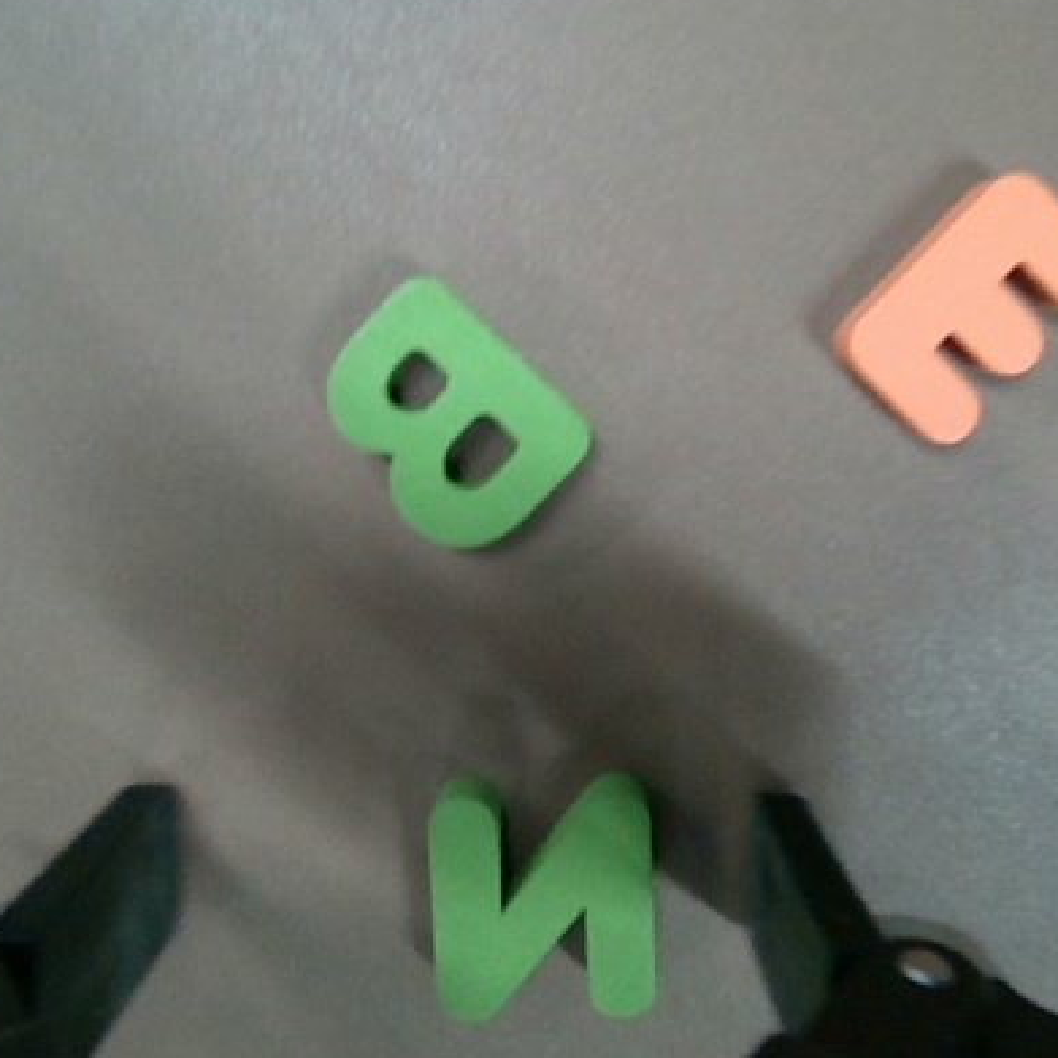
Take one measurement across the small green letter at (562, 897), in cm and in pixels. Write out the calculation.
Actual size ≈ 2.9 cm
Edge pixels: (433, 902), (649, 894)
Size in pixels = sqrt((649 - 433)^2 + (902 - 894)^2) = 216 px
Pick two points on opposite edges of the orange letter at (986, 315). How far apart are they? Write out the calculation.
Actual size ≈ 2.1 cm
Edge pixels: (917, 246), (1032, 361)
Size in pixels = sqrt((1032 - 917)^2 + (361 - 246)^2) = 163 px
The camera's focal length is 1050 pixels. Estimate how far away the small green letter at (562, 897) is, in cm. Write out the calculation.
Distance from the camera = focal length * actual size / size in pixels = 1050 * 2.9 / 216 = 14.1 cm
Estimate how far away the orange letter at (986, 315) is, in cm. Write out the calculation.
Distance from the camera = focal length * actual size / size in pixels = 1050 * 2.1 / 163 = 13.5 cm
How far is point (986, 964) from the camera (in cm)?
15.0
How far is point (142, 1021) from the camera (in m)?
0.15
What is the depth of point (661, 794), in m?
0.15
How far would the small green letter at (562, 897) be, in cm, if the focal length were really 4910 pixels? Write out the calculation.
Distance from the camera = focal length * actual size / size in pixels = 4910 * 2.9 / 216 = 65.9 cm
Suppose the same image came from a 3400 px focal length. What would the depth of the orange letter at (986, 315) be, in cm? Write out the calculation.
Distance from the camera = focal length * actual size / size in pixels = 3400 * 2.1 / 163 = 43.8 cm
